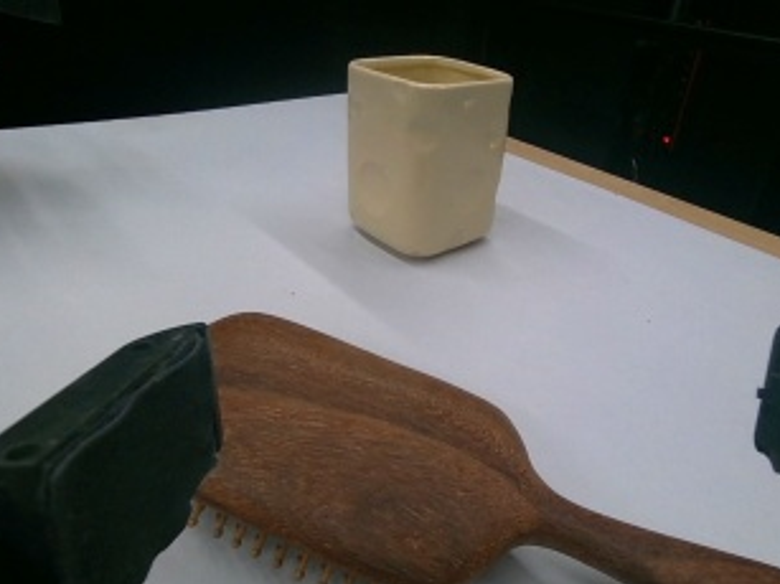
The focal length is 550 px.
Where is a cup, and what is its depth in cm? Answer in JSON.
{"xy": [430, 102], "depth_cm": 29.8}
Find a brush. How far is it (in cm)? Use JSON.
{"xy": [374, 471], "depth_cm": 16.2}
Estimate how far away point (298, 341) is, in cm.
20.3
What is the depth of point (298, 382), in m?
0.18
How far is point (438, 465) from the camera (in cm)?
16.7
